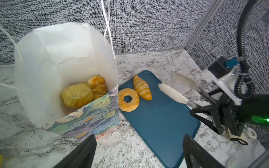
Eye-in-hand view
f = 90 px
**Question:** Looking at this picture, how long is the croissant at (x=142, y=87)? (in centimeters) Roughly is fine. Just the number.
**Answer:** 14

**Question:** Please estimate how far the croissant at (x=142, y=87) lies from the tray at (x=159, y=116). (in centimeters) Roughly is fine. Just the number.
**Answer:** 14

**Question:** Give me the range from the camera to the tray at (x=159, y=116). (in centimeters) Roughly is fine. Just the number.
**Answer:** 43

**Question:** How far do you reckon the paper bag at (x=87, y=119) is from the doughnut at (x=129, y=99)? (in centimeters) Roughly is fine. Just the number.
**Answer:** 26

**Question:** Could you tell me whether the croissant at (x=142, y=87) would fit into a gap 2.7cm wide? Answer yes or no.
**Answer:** no

